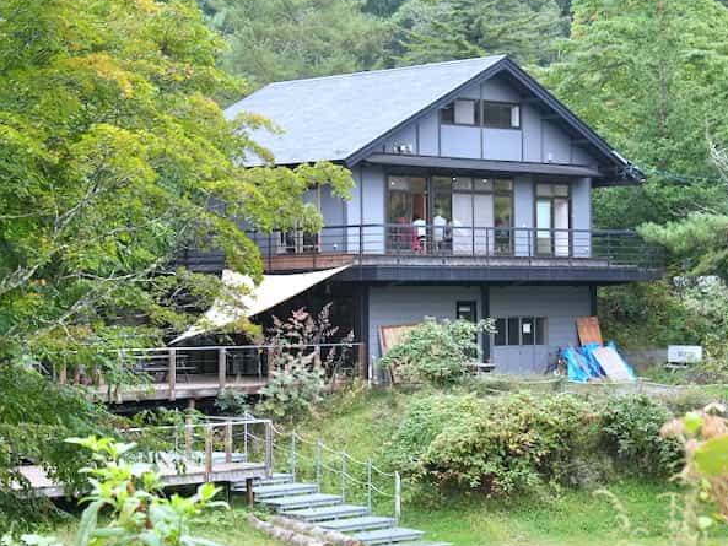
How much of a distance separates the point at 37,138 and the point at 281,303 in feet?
56.0

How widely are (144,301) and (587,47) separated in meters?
26.3

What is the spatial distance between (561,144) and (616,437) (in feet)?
36.1

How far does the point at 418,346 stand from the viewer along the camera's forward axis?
972 inches

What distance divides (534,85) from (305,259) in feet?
23.3

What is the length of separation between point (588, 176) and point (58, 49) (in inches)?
842

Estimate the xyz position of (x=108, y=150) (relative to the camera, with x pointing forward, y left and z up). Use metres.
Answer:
(10.81, 2.21, 1.06)

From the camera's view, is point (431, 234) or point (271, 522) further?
point (431, 234)

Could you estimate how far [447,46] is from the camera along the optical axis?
47.5 meters

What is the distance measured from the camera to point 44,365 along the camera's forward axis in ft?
60.5

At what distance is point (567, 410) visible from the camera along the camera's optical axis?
21.5m

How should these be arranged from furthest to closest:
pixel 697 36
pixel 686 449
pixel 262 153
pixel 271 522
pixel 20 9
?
pixel 697 36
pixel 271 522
pixel 262 153
pixel 20 9
pixel 686 449

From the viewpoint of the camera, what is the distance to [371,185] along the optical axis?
27.9m

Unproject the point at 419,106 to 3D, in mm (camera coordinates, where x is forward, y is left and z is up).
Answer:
(27920, -1231, 3722)

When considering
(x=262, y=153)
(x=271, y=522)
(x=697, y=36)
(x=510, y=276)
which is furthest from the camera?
(x=697, y=36)

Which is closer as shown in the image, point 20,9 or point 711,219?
point 20,9

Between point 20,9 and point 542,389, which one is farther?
point 542,389

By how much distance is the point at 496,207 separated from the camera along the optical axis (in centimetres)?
3022

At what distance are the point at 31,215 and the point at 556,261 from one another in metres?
20.0

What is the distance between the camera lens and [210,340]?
1080 inches

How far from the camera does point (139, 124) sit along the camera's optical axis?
12.2 meters

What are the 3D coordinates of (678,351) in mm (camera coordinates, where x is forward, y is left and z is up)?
(28530, -7107, -1773)

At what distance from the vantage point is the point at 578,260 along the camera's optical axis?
30065 mm
